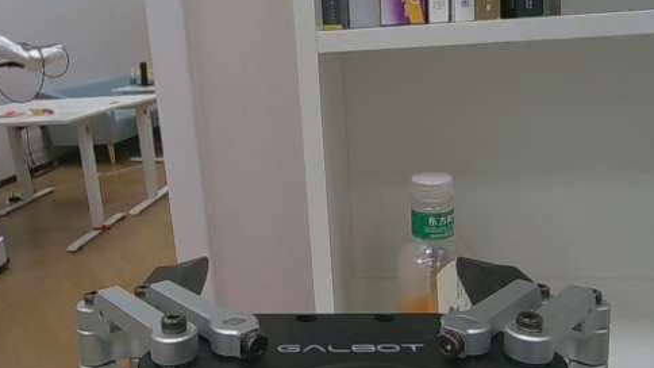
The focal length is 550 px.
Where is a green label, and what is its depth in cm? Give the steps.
Location: (431, 226)
Edges: (411, 225), (453, 224)
Apparent size = √((453 - 411)² + (225 - 224)²) = 42 px
Actual size ≈ 3.9 cm
Depth = focal length · actual size / apparent size = 550 · 3.9 / 42 = 51.1 cm
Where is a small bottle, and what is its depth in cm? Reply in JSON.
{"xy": [426, 256], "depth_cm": 51.0}
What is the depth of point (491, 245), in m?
0.728
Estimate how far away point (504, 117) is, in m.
0.688
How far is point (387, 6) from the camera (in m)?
0.506
